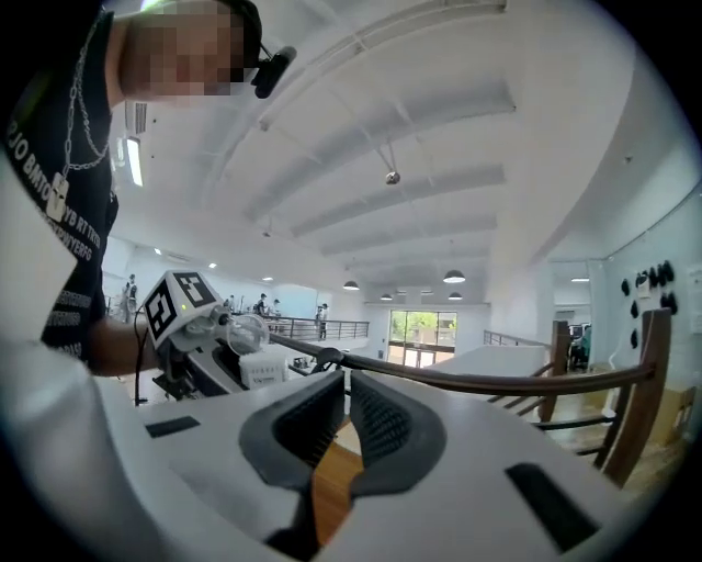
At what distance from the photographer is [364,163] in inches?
92.78

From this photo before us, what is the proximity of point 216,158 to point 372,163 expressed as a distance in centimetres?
254.2

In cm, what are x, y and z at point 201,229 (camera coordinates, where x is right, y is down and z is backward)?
(-392.1, -151.0, -336.9)

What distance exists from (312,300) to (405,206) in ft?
13.392

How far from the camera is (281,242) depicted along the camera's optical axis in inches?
195.37

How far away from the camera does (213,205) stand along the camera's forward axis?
3088 millimetres

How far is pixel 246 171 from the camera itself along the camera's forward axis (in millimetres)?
2394

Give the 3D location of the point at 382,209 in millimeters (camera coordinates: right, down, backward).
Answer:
(695, -1729, -3437)

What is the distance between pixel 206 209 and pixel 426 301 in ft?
23.630

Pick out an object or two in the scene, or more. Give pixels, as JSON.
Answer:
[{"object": "container", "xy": [245, 332]}]

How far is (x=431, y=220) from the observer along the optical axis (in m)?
3.616

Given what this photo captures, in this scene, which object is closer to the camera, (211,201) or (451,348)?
(211,201)

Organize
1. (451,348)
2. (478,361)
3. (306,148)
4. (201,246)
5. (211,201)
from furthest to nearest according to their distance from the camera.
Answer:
(451,348) > (201,246) > (211,201) > (306,148) > (478,361)

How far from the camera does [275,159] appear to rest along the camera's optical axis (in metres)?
2.239

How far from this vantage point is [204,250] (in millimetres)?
3575

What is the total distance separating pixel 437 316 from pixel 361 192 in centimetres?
484.0

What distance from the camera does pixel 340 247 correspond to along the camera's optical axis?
5398 mm

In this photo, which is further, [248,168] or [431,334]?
[431,334]
